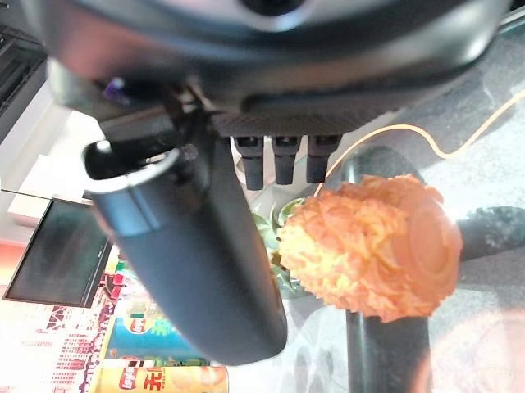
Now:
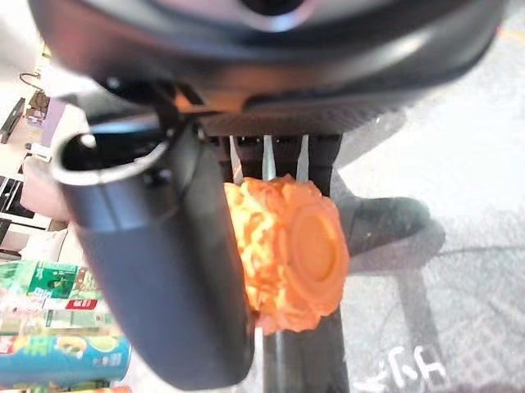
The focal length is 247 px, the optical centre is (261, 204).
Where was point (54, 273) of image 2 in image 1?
hidden
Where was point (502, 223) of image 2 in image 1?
out of view
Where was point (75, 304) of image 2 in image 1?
hidden
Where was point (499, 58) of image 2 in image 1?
out of view
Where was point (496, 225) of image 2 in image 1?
out of view
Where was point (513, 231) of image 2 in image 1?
out of view
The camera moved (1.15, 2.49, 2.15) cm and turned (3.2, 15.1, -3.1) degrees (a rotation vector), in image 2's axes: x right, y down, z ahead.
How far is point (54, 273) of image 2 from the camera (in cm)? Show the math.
Same point in image 1: hidden, so can't triangulate
Estimated depth ~ 37.0 cm
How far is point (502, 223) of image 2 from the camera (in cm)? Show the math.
Same point in image 1: out of view, so can't triangulate
Estimated depth ~ 12.8 cm
